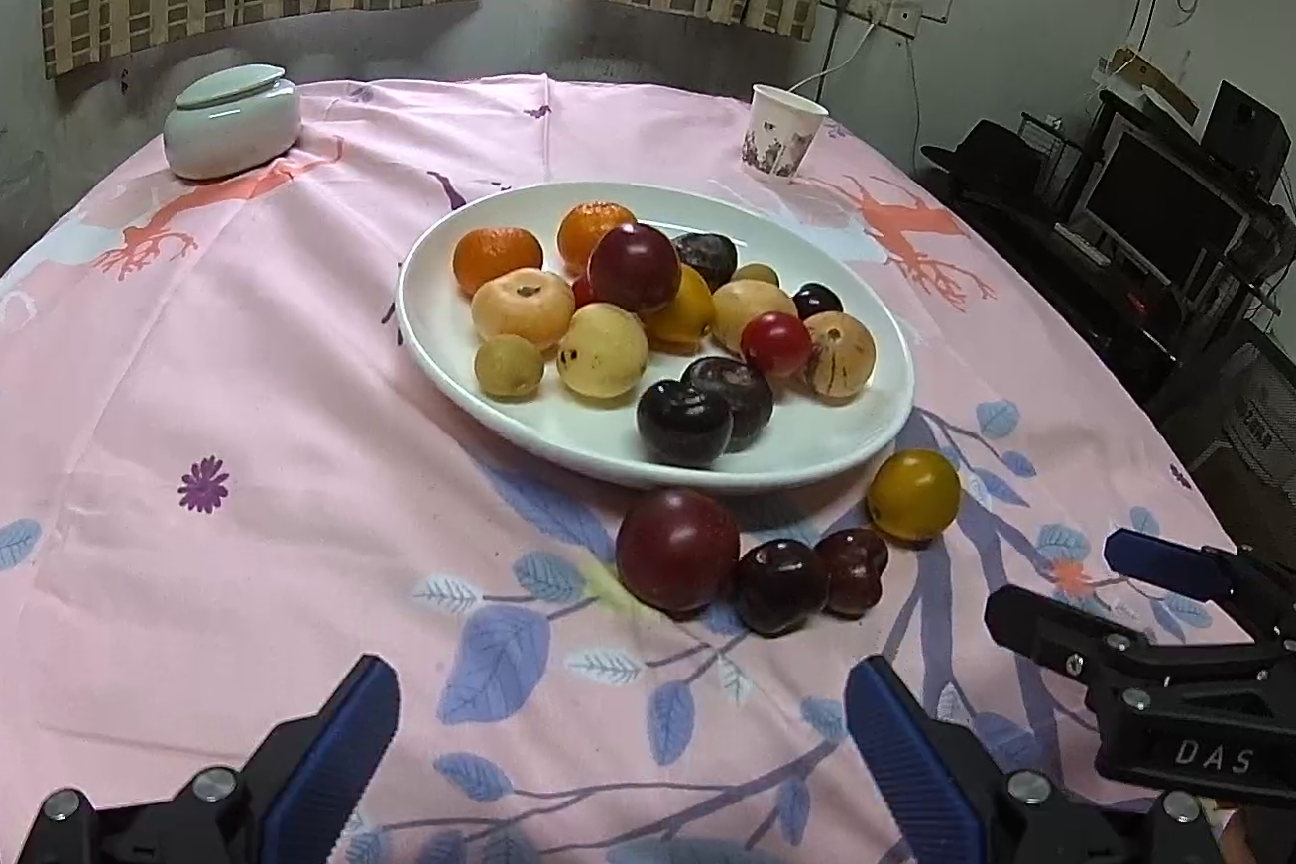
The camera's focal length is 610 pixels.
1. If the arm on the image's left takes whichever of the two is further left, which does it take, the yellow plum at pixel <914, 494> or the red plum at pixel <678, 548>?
the red plum
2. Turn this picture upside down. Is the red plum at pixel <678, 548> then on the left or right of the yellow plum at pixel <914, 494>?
right
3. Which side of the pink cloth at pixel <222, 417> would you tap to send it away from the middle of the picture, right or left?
right
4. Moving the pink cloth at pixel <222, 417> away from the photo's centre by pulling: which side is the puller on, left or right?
left
